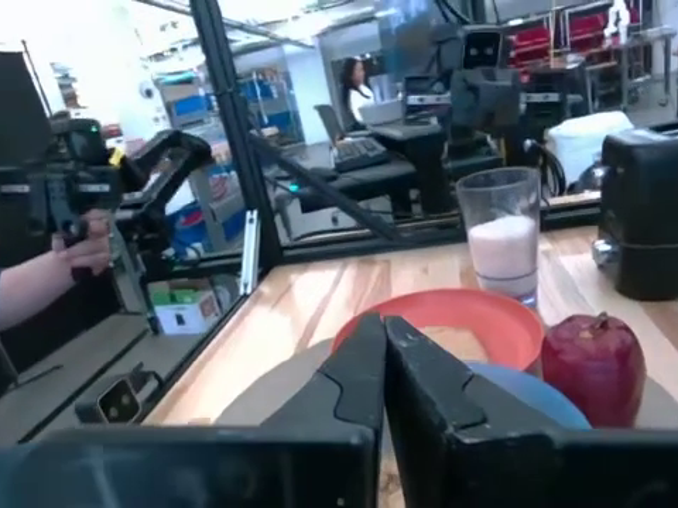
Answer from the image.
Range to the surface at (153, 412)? The surface at (153, 412) sits about 471 millimetres away.
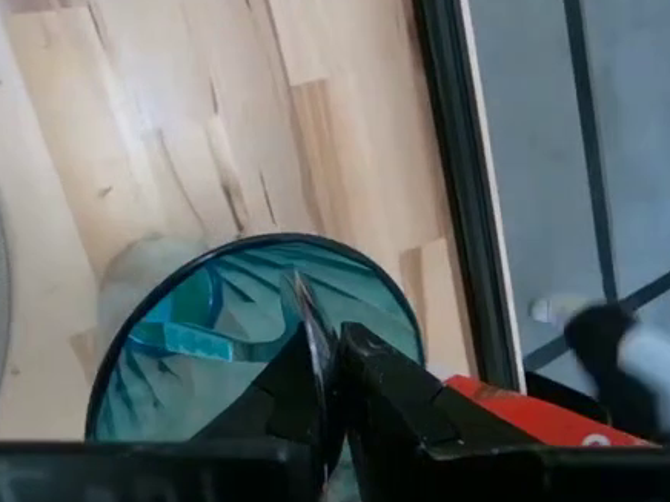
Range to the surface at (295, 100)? The surface at (295, 100) sits about 283 millimetres away.
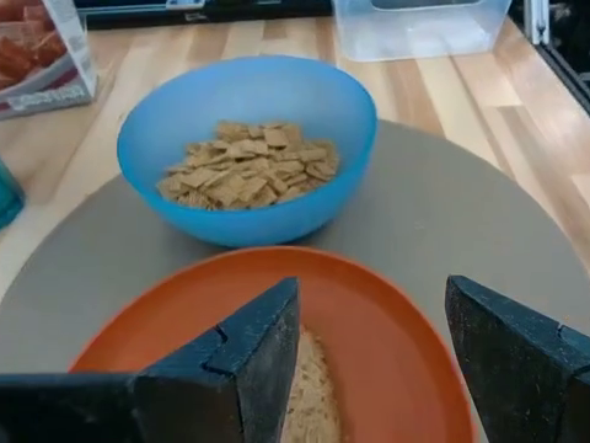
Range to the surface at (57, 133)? The surface at (57, 133) sits about 405 millimetres away.
